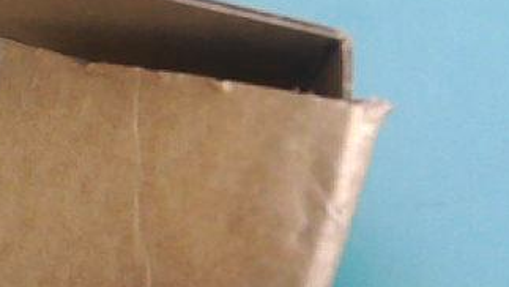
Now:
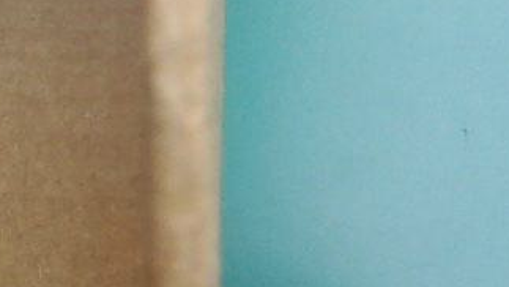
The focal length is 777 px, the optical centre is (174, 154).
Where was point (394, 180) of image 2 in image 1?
[382, 53]
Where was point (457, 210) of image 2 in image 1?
[477, 117]
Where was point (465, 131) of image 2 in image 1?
out of view
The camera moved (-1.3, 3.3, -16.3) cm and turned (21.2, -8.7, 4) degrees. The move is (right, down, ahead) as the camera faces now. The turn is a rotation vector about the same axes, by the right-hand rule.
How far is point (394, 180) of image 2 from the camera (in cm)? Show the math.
Match in image 1: (382, 53)
Lens distortion: small
Without the rotation = (382, 53) rotated by (-21.2, 8.7, -4) degrees = (523, 327)
Shift in y = 327 − 180 = 147 px
Pixels from centre = 327 − 154 = 173 px
Depth = (focal length × move down − pixels from centre × move ahead) / shift = (777 × 3.3 − 173 × (-16.3)) / 147 = (2564.1 − (-2819.9)) / 147 = 5384 / 147 = 36.6 cm
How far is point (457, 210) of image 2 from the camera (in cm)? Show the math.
Match in image 1: (477, 117)
Lens distortion: small
Without the rotation = (477, 117) rotated by (-21.2, 8.7, -4) degrees = (650, 394)
Shift in x = 650 − 457 = 193 px
Pixels from centre = 650 − 174 = 476 px
Depth = (focal length × move right − pixels from centre × move ahead) / shift = (777 × (-1.3) − 476 × (-16.3)) / 193 = (-1010.1 − (-7758.8)) / 193 = 6748.7 / 193 = 35.0 cm
